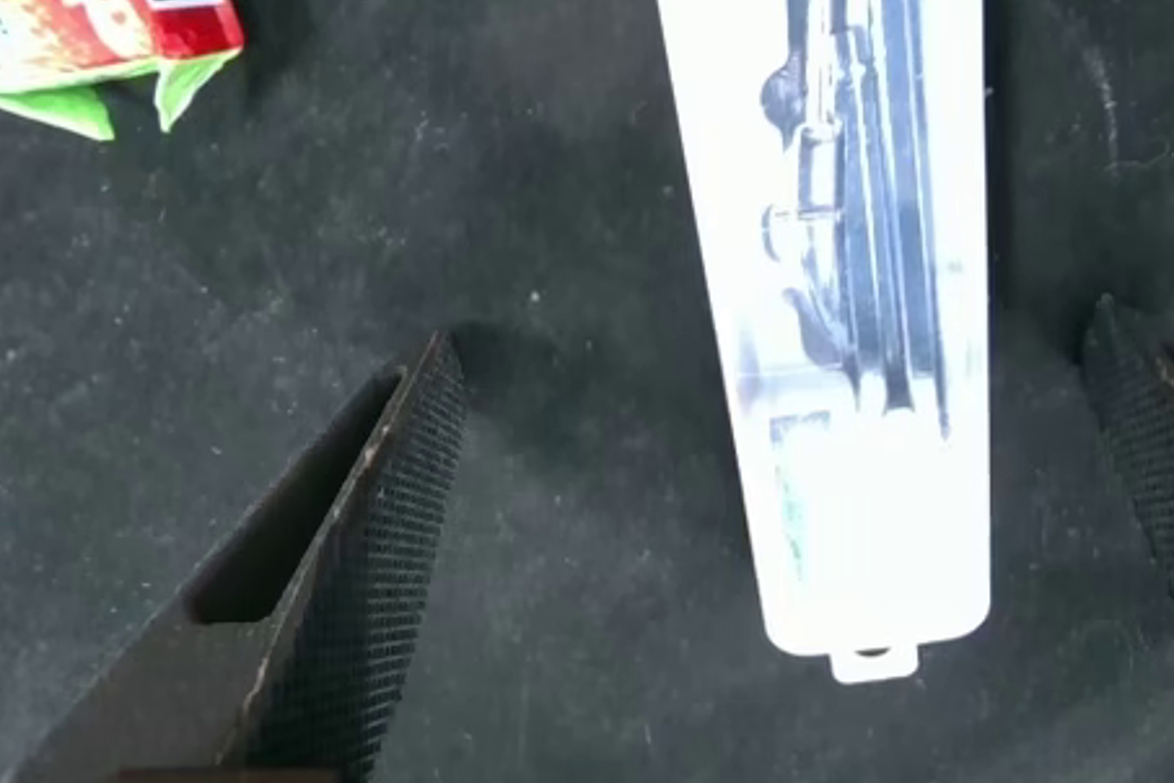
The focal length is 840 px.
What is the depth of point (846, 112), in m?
0.10
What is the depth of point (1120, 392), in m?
0.11
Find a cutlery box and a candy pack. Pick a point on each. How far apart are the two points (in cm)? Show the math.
Cutlery box: pixel (856, 278), depth ≈ 10.3 cm
Candy pack: pixel (60, 9), depth ≈ 8.6 cm
Offset across the image ≈ 9.0 cm
Depth offset = 10.3 - 8.6 = 1.7 cm
Distance = sqrt(offset across the image^2 + depth offset^2) = sqrt(9.0^2 + 1.7^2) = 9.2 cm
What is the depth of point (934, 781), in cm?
15.7
